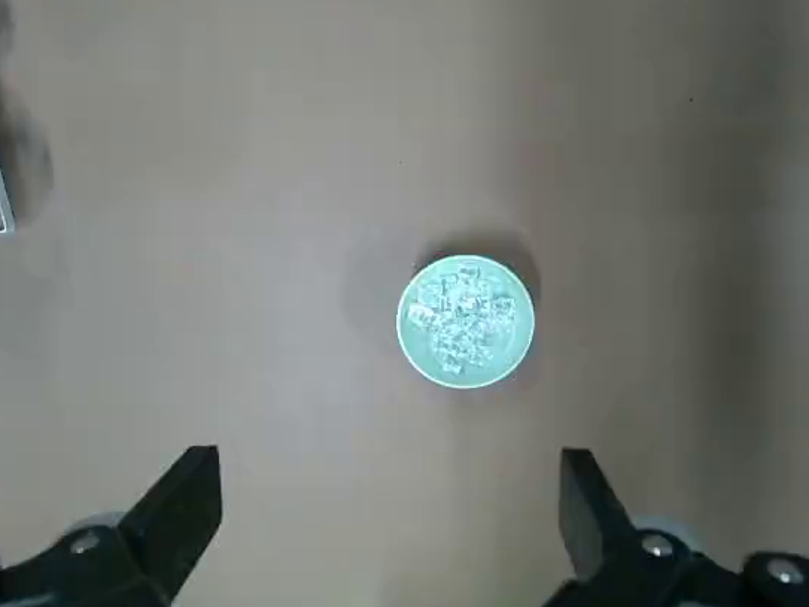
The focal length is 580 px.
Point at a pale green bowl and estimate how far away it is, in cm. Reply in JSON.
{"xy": [413, 339], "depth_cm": 59.6}
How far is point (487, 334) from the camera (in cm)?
60.3
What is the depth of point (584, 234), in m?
0.606
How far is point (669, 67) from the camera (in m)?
0.578
